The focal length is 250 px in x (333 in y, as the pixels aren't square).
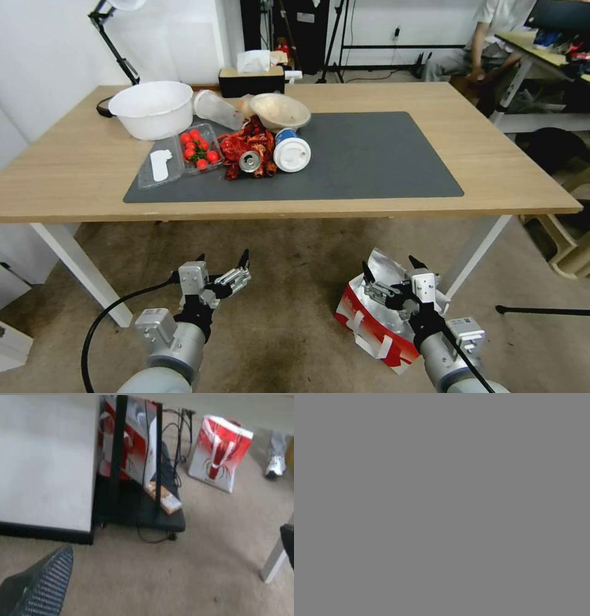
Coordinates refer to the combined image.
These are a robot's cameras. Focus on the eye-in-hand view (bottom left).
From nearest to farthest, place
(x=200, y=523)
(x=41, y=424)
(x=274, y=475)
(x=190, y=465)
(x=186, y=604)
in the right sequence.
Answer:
(x=41, y=424), (x=186, y=604), (x=200, y=523), (x=190, y=465), (x=274, y=475)

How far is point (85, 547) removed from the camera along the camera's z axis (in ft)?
3.39

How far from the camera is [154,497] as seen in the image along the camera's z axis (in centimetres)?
122.0

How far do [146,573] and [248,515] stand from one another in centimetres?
77.1

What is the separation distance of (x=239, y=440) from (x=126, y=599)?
97.6 cm

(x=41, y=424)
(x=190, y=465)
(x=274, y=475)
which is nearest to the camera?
(x=41, y=424)

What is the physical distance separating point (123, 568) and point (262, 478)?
1.32 metres

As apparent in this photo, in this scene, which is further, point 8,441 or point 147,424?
point 147,424

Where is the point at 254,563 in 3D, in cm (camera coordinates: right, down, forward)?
(53.2, 21.3, 119.8)

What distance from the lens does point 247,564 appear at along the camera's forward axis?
117.6 cm

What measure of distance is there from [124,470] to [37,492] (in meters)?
0.43

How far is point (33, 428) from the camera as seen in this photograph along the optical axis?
81.8cm

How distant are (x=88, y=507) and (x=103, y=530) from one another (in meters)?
0.17

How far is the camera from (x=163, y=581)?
100.0 centimetres

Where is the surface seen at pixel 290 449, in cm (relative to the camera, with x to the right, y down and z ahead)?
(120.6, -35.4, 206.9)

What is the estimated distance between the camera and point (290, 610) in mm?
1040

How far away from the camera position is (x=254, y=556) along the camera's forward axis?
4.029ft

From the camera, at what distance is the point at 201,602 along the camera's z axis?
0.97m

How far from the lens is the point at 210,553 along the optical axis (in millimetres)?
1169

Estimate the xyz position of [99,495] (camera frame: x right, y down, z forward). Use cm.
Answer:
(-21.5, -3.1, 115.1)

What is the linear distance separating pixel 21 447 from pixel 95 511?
13.88 inches

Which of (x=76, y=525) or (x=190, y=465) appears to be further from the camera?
(x=190, y=465)

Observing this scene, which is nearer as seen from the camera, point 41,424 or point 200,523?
point 41,424
